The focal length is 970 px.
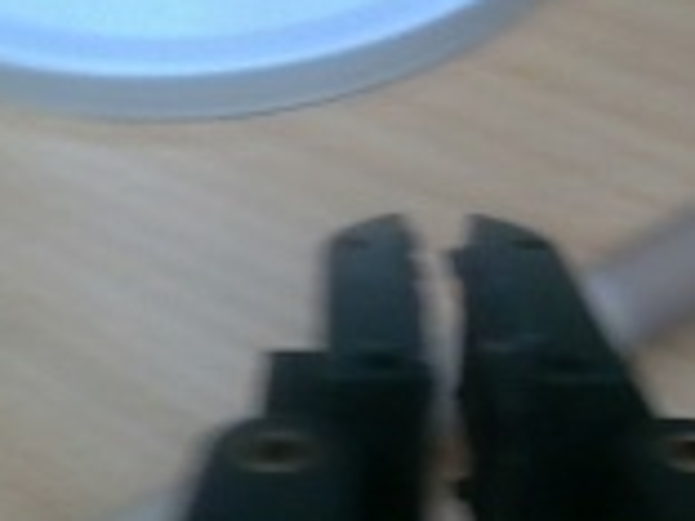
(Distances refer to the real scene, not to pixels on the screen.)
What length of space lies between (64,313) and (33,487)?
1.25 inches

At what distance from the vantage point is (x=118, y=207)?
182mm

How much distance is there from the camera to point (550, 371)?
0.260 feet

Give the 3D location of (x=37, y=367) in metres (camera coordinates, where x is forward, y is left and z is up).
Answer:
(0.163, 0.052, -0.018)

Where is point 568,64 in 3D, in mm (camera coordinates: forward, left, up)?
(203, -46, 41)

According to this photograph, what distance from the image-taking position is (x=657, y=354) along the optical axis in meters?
0.165

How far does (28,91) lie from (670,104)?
0.130 m

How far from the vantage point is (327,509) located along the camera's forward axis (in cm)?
6.5

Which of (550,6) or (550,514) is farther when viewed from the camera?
(550,6)

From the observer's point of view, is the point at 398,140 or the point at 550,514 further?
the point at 398,140

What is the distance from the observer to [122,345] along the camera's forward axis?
16.6cm

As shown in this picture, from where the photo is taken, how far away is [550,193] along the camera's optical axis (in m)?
0.184

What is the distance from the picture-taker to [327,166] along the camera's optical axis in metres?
0.188

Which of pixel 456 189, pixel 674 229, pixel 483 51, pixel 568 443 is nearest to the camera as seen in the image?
pixel 568 443

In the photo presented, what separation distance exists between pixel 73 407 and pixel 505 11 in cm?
12.1

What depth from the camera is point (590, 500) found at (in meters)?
0.078

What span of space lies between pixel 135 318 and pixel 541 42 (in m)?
0.104

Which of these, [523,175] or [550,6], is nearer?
[523,175]

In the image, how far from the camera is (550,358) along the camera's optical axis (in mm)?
81

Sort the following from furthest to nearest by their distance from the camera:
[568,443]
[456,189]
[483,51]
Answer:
[483,51] > [456,189] > [568,443]

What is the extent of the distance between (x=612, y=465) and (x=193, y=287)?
0.358 ft

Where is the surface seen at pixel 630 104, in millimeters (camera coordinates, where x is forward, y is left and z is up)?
(197, -57, 32)
